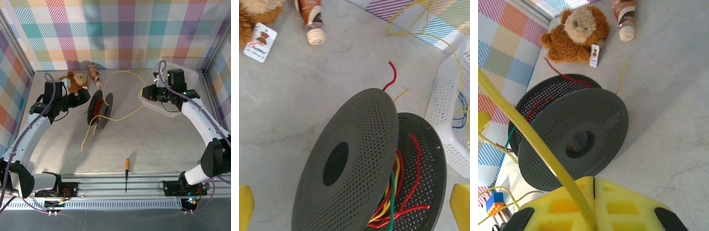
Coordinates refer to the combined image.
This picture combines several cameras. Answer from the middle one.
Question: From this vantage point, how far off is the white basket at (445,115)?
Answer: Approximately 40.3 centimeters

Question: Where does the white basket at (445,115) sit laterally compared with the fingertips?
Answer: 19.8 centimeters right

